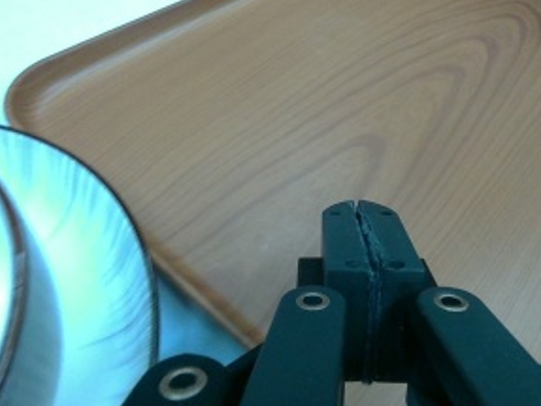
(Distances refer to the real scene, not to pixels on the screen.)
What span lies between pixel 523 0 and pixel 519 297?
260 millimetres

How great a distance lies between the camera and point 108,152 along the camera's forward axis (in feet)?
0.640

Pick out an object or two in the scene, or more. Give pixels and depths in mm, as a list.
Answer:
- plate [98, 257]: 146 mm
- tray [411, 125]: 210 mm

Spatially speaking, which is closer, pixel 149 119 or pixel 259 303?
pixel 259 303

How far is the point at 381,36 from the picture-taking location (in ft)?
0.845

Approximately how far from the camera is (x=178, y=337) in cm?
14.6

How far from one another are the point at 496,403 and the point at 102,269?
0.128 meters

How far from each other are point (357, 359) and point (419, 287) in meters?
0.019

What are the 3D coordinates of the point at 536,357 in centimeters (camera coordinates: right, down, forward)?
(9.9, 5.8, 14.0)

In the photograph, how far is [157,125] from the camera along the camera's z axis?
0.206 meters

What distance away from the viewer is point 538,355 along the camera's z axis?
0.140m

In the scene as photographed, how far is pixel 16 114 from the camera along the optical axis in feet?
0.655

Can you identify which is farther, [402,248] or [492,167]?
[492,167]

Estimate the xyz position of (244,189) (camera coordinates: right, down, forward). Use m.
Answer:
(-0.011, -0.006, 0.183)

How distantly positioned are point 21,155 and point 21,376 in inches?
4.12

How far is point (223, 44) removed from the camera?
246 millimetres

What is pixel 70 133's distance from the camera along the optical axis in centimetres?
20.2
